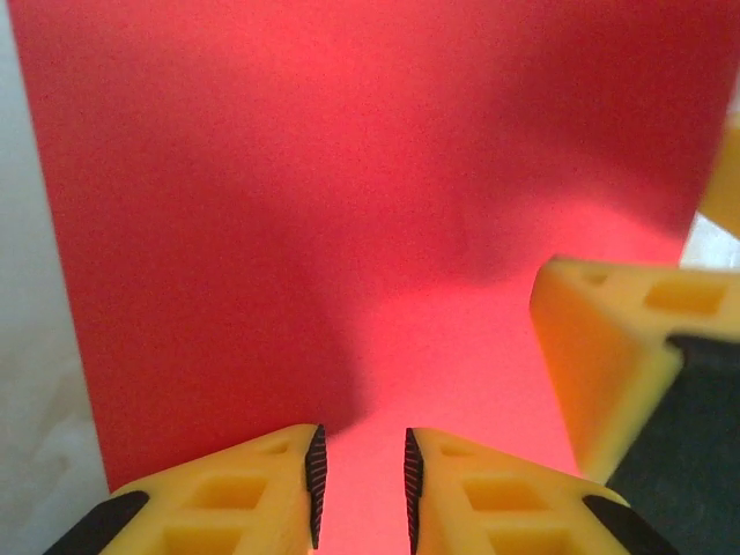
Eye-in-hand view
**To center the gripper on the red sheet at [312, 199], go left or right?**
left

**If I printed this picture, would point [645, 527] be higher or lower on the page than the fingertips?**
lower

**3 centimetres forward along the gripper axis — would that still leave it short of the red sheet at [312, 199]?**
nope

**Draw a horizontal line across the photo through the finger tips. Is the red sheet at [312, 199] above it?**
yep

